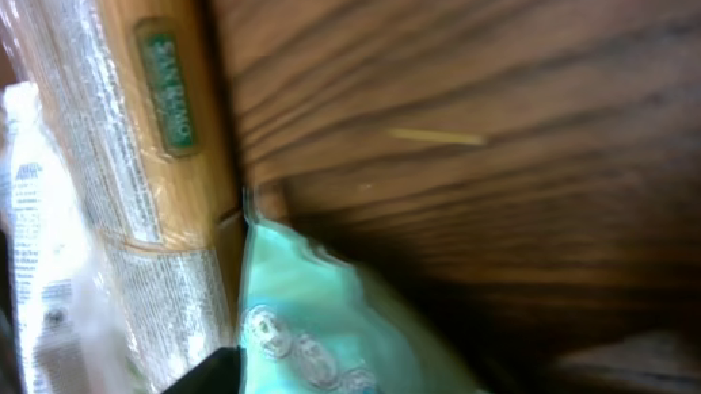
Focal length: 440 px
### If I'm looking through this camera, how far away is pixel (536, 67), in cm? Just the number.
7.0

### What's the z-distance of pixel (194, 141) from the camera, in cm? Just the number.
12.0

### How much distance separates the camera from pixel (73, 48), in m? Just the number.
0.109

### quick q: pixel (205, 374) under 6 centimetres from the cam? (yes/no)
no

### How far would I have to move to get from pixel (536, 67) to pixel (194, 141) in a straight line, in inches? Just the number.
3.5

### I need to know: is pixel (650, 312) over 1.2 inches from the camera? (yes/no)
yes

